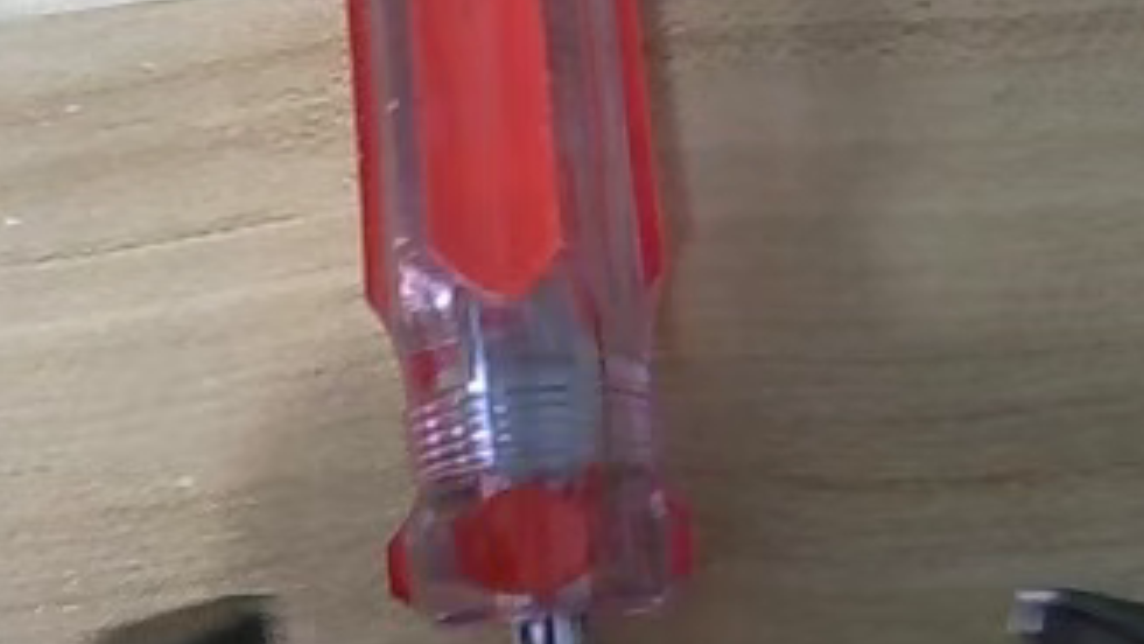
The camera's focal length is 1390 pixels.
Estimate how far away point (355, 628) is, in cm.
11.6
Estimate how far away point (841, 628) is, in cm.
10.9
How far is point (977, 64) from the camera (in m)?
0.11
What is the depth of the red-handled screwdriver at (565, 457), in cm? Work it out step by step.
True size ≈ 1.9 cm
Edge pixels: (412, 470), (653, 451)
Size in the image = √((653 - 412)² + (470 - 451)²) = 242 px
Distance from the camera = focal length · true size / size in the image = 1390 · 1.9 / 242 = 10.9 cm
